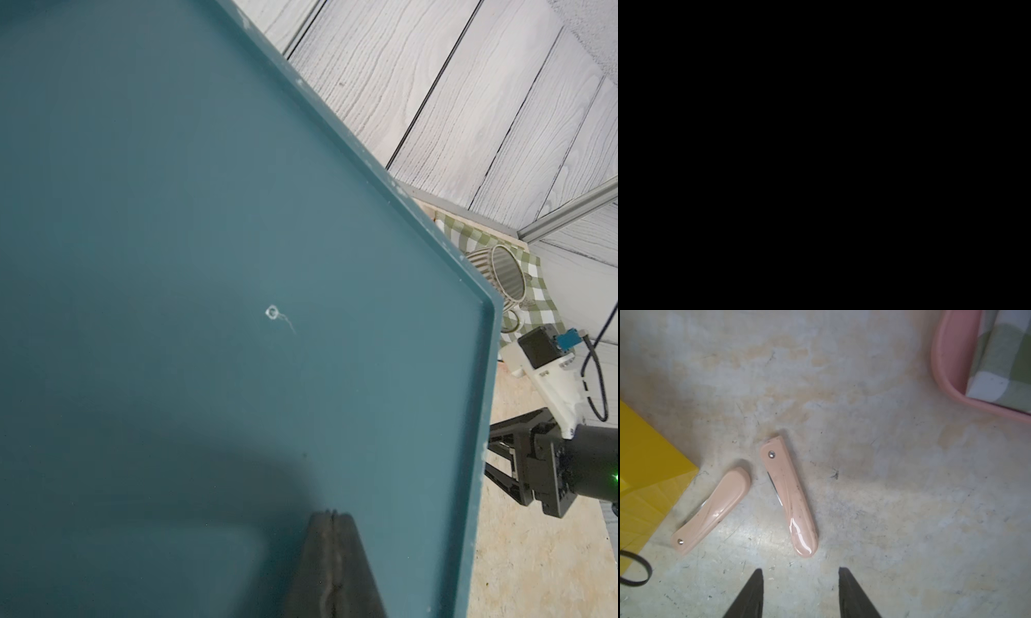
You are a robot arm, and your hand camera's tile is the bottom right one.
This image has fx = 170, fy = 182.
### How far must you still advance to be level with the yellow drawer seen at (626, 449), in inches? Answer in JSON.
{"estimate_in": 1.7}

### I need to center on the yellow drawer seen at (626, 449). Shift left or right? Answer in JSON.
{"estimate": "left"}

